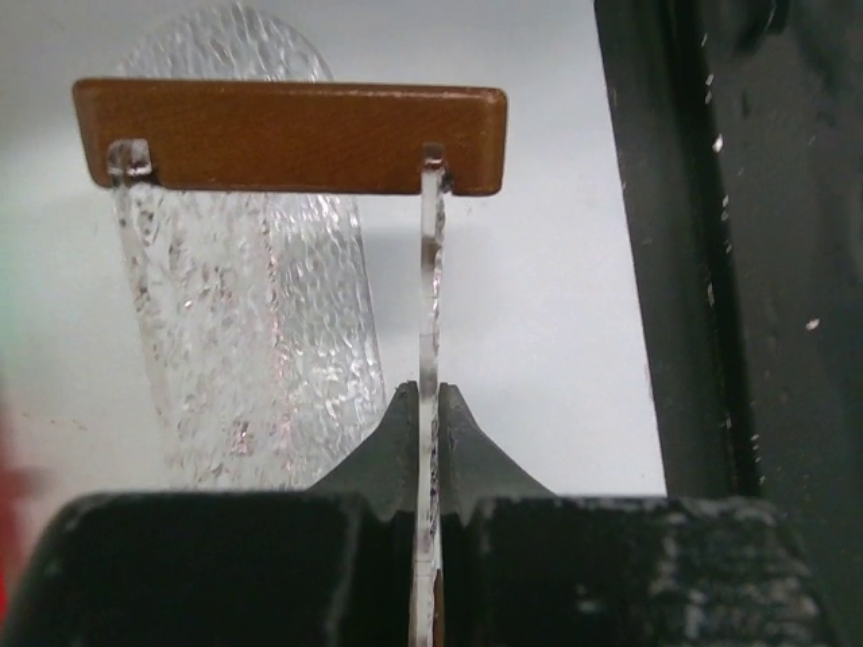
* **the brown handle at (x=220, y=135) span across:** 2.0cm.
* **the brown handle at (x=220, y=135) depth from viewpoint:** 10.2cm.
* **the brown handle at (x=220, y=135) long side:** 8.2cm.
